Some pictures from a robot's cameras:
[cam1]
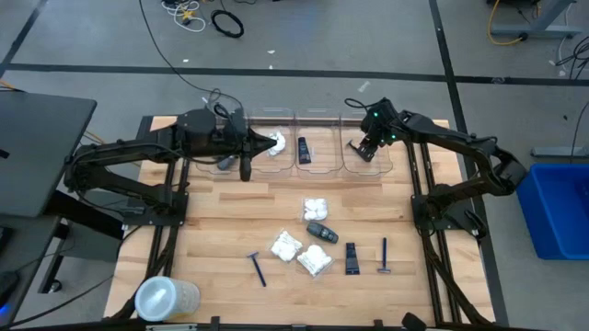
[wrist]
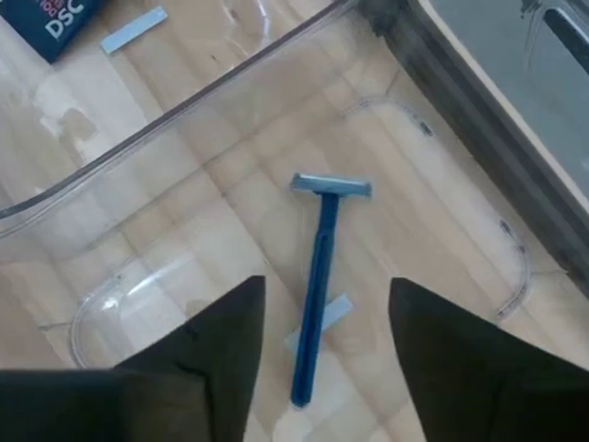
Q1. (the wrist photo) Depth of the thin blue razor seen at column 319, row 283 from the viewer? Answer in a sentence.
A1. It's 7.9 in away.

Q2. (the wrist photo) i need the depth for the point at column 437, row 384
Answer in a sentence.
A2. It's about 3.0 in away.

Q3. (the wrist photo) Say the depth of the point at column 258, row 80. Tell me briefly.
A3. Approximately 9.0 in.

